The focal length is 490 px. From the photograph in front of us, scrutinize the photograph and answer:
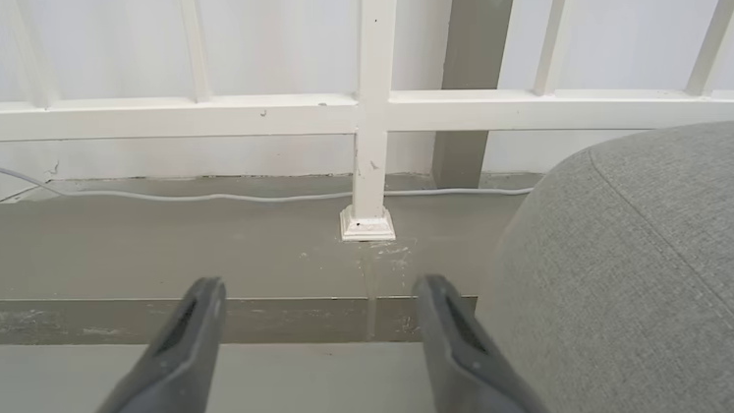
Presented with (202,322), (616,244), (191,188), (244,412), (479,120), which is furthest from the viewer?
(191,188)

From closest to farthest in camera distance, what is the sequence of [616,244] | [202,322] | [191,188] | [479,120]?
[202,322], [616,244], [479,120], [191,188]

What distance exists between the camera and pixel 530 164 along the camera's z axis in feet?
2.888

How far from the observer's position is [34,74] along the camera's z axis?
0.543 metres

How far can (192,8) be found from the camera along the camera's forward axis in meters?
0.523

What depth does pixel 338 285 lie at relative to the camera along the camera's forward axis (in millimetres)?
576

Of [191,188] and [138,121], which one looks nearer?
[138,121]

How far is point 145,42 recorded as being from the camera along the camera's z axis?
760 millimetres

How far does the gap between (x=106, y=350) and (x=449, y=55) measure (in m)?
0.642

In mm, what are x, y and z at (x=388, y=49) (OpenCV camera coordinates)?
(22, -173, 564)

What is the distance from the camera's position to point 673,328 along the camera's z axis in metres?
0.209

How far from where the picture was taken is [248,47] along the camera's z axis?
30.81 inches

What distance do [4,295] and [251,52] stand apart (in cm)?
50.8

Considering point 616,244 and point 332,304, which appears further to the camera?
point 332,304

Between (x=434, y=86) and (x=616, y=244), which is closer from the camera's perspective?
(x=616, y=244)

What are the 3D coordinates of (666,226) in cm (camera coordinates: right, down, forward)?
(13.9, 1.0, 24.4)

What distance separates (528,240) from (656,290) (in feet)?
0.359

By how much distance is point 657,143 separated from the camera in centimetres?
30.3

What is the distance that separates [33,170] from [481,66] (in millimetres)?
756

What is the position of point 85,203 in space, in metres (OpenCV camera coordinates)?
(-0.452, -0.008, 0.728)

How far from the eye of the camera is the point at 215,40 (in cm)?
77.1

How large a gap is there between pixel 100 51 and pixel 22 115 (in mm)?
254

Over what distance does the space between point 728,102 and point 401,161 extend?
1.482 feet
